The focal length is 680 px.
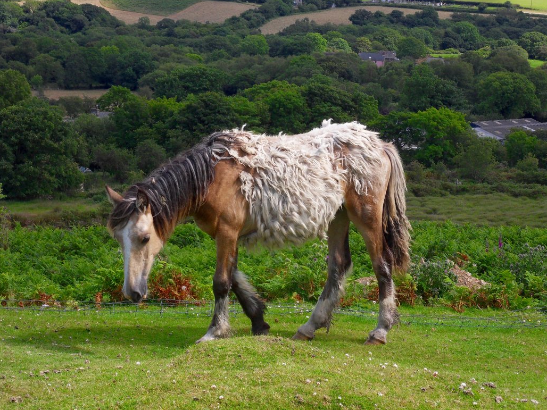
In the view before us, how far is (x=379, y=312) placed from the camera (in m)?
10.7

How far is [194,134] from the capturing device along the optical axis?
7515cm

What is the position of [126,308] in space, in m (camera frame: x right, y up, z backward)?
(-2.73, -1.93, -12.56)

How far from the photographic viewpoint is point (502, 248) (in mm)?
17793

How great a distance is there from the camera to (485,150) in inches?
2685

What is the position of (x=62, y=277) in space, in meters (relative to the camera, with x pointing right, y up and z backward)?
(-5.19, -1.78, -16.60)

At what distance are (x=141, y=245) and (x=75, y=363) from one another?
1.71 m

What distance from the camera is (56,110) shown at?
214 feet

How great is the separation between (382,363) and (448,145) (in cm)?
7067

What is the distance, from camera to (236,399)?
710cm

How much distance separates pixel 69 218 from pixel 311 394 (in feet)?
140

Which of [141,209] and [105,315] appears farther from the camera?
[105,315]

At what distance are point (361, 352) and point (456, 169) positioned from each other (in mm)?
65107

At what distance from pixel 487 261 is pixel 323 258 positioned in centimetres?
427

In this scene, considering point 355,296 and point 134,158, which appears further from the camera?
point 134,158

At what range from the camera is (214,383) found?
738 cm

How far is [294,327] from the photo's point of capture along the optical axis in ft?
37.4

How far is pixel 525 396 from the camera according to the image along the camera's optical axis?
7.85 meters

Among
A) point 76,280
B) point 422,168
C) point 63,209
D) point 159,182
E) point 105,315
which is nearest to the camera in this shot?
point 159,182

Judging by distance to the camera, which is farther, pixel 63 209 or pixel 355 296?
pixel 63 209

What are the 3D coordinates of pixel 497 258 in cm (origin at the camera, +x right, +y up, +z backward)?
(542, -129, -1634)

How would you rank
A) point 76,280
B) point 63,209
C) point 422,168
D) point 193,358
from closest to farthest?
point 193,358
point 76,280
point 63,209
point 422,168

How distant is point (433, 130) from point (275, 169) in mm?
69550
